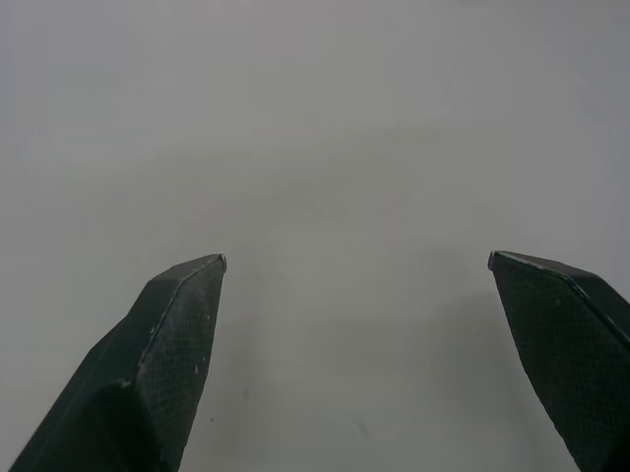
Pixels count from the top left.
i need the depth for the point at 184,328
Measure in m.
0.072 m

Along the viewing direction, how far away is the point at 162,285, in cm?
7.3 cm

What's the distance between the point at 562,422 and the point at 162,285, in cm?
7.9 cm

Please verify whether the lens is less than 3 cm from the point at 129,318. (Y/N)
N

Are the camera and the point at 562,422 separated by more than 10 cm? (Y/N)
N

